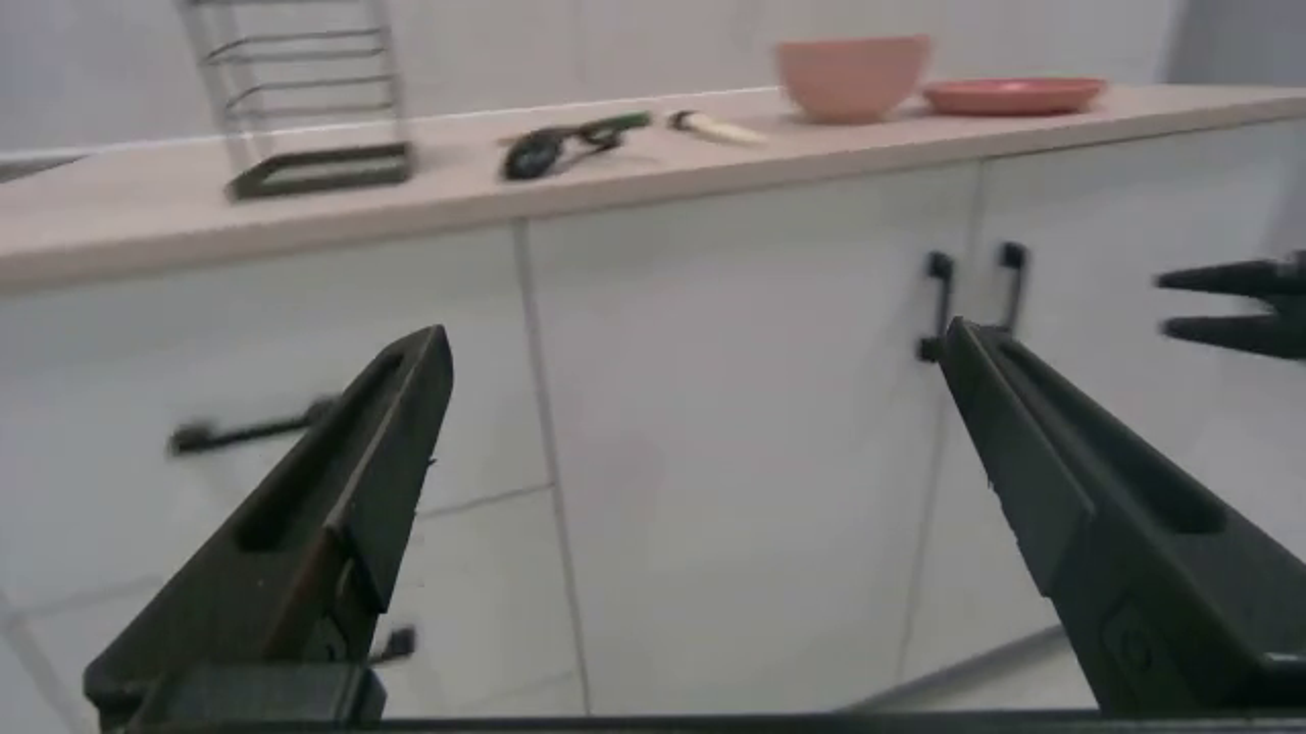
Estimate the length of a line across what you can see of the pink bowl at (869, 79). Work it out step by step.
Real size ≈ 12.3 cm
Edges: (783, 85), (918, 77)
Size in the image = √((918 − 783)² + (85 − 77)²) = 135 px
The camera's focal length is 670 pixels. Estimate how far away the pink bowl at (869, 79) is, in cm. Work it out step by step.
Distance = focal length × real size ÷ size in the image = 670 × 12.3 ÷ 135 = 61.0 cm
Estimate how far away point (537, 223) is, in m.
0.458
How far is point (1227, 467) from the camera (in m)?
0.785
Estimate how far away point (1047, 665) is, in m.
0.997
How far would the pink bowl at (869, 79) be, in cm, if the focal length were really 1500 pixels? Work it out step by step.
Distance = focal length × real size ÷ size in the image = 1500 × 12.3 ÷ 135 = 136.7 cm
